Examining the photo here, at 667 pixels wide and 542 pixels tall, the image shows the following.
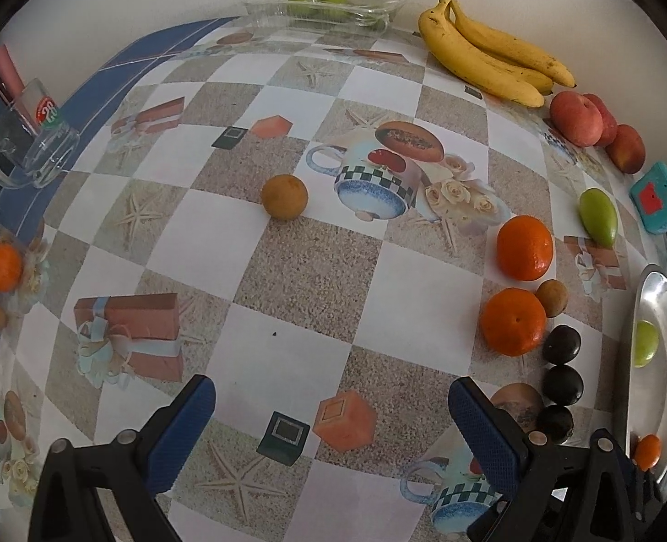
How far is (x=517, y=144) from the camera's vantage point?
8.06 inches

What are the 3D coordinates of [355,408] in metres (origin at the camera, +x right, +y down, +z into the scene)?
(0.011, 0.068, 0.127)

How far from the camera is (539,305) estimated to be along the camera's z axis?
121 millimetres

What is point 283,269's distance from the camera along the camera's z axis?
152 millimetres

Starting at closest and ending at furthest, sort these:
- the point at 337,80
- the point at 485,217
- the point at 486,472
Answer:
the point at 486,472
the point at 485,217
the point at 337,80

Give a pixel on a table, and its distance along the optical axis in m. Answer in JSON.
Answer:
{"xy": [306, 265], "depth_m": 0.154}

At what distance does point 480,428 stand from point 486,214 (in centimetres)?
14.6

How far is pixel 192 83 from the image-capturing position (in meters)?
0.216

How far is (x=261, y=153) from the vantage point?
0.599 ft

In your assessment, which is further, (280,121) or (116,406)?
(280,121)

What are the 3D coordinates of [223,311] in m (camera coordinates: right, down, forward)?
(-0.059, 0.021, 0.142)

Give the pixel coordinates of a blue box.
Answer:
(659, 199)

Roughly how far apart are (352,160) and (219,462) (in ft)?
0.657

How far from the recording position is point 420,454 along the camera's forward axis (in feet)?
0.387

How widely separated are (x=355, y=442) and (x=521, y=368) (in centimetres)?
11.0

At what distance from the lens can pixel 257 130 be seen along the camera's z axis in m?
0.191

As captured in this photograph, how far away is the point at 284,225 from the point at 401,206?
0.240ft

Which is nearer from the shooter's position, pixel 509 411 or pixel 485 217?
pixel 509 411

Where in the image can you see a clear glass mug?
[34, 149]

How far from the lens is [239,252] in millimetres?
155
